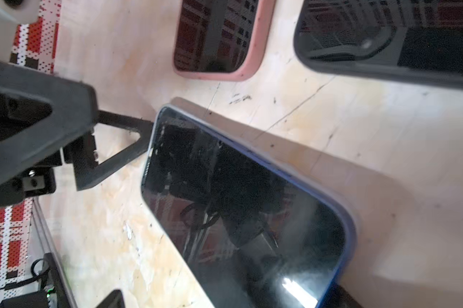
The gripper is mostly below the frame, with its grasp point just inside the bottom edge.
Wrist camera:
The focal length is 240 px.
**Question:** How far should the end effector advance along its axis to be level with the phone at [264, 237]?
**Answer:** 0.019 m

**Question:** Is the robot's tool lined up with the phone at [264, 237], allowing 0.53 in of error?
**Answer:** No

